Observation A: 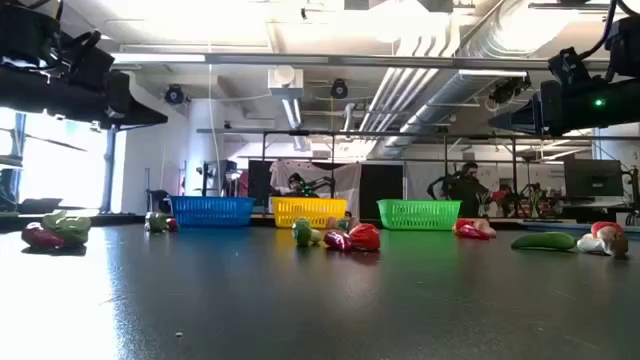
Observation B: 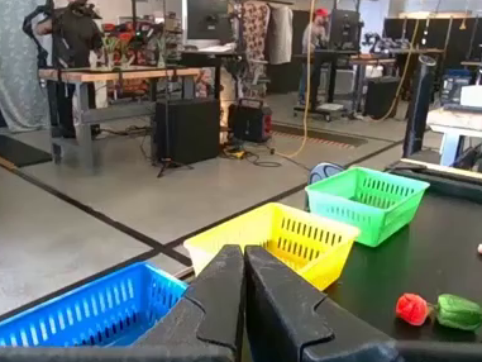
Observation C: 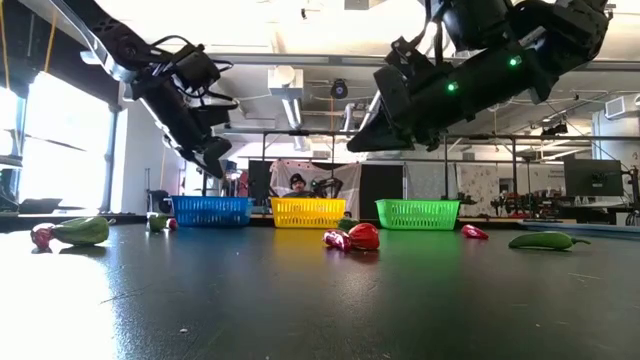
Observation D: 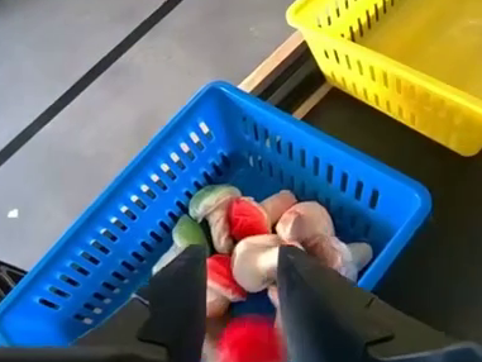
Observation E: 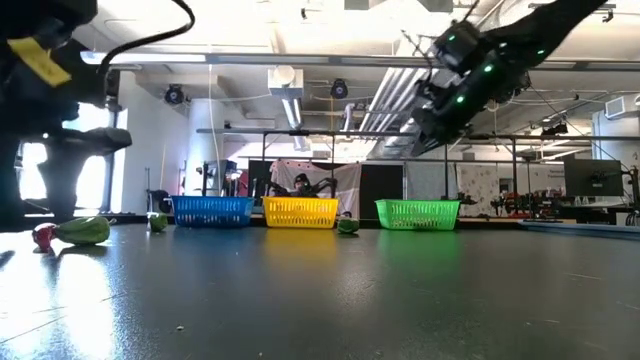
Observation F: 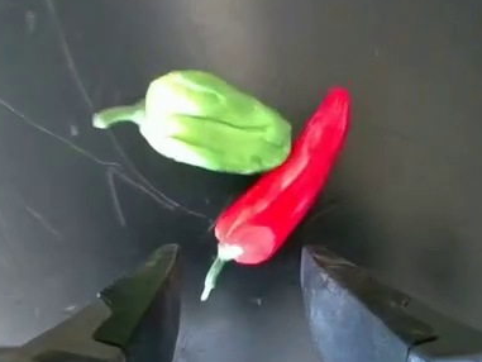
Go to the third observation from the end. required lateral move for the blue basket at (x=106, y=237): Left
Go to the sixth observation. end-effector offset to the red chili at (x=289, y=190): 1.0 cm right, 2.2 cm up, 0.1 cm back
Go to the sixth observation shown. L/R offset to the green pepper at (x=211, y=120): 0.9 cm left
